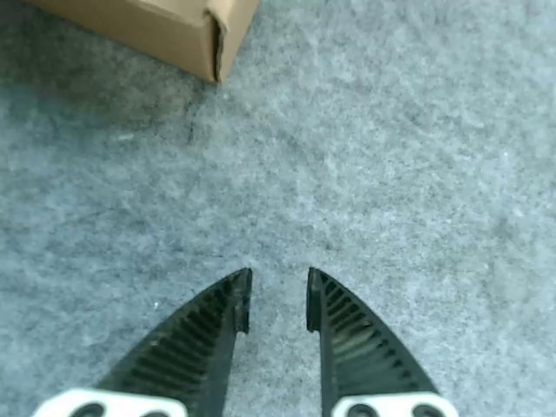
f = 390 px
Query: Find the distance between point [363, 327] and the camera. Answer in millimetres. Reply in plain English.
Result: Point [363, 327] has a depth from the camera of 100 millimetres.
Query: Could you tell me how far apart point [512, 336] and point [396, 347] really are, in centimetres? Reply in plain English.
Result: The distance of point [512, 336] from point [396, 347] is about 8 centimetres.
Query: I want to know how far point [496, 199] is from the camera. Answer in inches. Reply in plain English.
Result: The depth of point [496, 199] is 6 inches.
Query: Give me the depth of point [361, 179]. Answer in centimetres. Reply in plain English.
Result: The range from the camera to point [361, 179] is 14 centimetres.
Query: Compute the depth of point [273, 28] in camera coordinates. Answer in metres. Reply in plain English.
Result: Point [273, 28] sits 0.14 metres from the camera.
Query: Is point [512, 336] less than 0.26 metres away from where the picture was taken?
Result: Yes.
